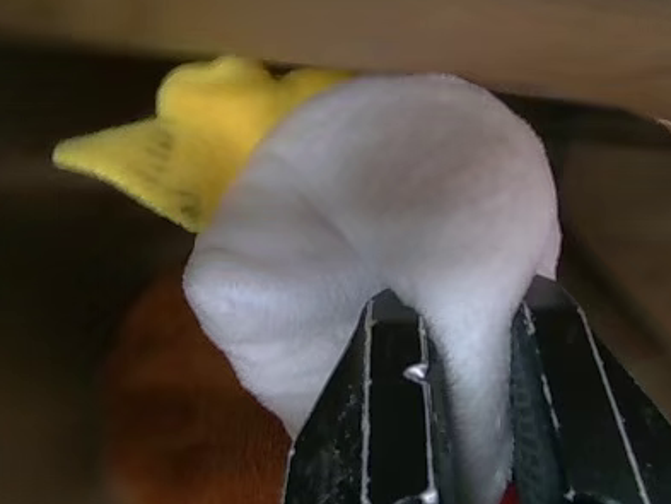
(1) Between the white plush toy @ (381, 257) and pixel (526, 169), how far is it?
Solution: Approx. 22 mm
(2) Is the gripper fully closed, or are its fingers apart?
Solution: The gripper is partly open, with its fingers apart around part of the soft item.
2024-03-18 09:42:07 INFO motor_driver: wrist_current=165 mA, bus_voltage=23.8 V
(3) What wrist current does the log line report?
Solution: The log line reports a wrist current of 165 mA.
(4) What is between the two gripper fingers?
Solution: Part of a soft white item
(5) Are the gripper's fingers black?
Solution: Yes, they are black.
